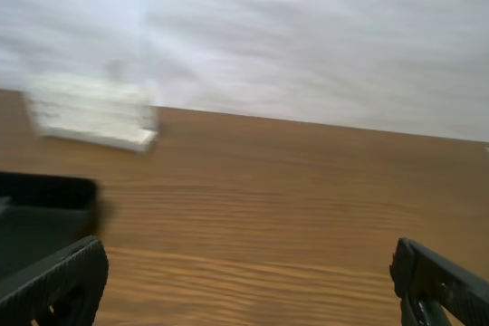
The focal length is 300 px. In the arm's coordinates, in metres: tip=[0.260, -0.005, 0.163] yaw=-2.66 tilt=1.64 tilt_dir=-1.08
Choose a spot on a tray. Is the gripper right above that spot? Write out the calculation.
Tray: at (27, 192)
Going straight down, the gripper lands: below the picture
Offset right in the picture ≈ -0.251 m
Offset up in the picture ≈ 0.181 m
Picture right, in the arm's axes = (cos(yaw), sin(yaw)) = (cos(-2.66), sin(-2.66)) = (-0.886, -0.463)
Picture up, in the arm's axes = (-sin(yaw), cos(yaw)) = (0.463, -0.886)
Move = offset right × picture right + offset up × picture up = -0.251 × (-0.886, -0.463) + 0.181 × (0.463, -0.886) = (0.306, -0.044) m
Target = tip + move = (0.260, -0.005) + (0.306, -0.044) = (0.566, -0.049) m
Distance to move = √(0.306² + (-0.044)²) = 0.309 m
Lined up (within 0.02 m)? 0.309 ≥ 0.02, so no
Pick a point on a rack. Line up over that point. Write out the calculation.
Rack: at (91, 114)
Going straight down, the gripper lands: below the picture
Offset right in the picture ≈ -0.250 m
Offset up in the picture ≈ 0.328 m
Picture right, in the arm's axes = (cos(yaw), sin(yaw)) = (cos(-2.66), sin(-2.66)) = (-0.886, -0.463)
Picture up, in the arm's axes = (-sin(yaw), cos(yaw)) = (0.463, -0.886)
Move = offset right × picture right + offset up × picture up = -0.250 × (-0.886, -0.463) + 0.328 × (0.463, -0.886) = (0.373, -0.175) m
Target = tip + move = (0.260, -0.005) + (0.373, -0.175) = (0.633, -0.180) m
Distance to move = √(0.373² + (-0.175)²) = 0.412 m
Already lined up (within 0.02 m)? 0.412 ≥ 0.02, so no
